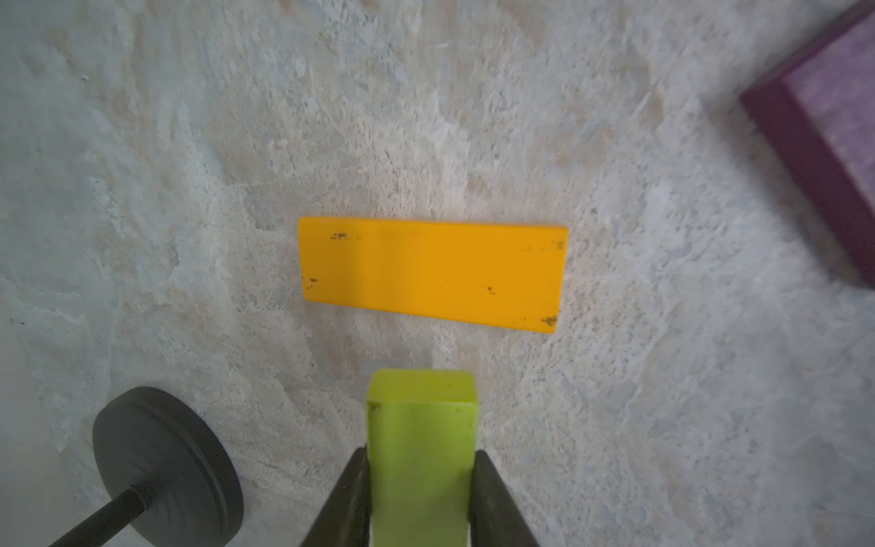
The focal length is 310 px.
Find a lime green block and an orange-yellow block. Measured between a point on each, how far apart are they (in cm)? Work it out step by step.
Lime green block: pixel (424, 407), depth ≈ 7.5 cm
Orange-yellow block: pixel (460, 272), depth ≈ 9.7 cm
Gap across the image ≈ 3.4 cm
Depth gap = 9.7 - 7.5 = 2.2 cm
Distance = √(gap across the image² + depth gap²) = √(3.4² + 2.2²) = 4.0 cm
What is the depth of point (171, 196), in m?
0.144
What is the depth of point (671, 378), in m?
0.098
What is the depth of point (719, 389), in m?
0.095
